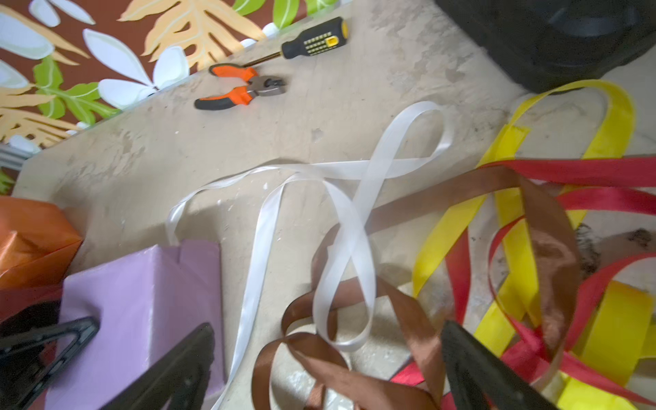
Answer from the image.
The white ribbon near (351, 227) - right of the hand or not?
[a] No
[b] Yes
b
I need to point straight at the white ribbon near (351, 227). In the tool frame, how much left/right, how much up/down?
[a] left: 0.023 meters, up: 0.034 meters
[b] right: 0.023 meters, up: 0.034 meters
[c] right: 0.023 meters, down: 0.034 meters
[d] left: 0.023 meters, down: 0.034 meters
c
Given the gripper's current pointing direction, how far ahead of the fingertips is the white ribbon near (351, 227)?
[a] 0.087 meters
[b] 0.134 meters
b
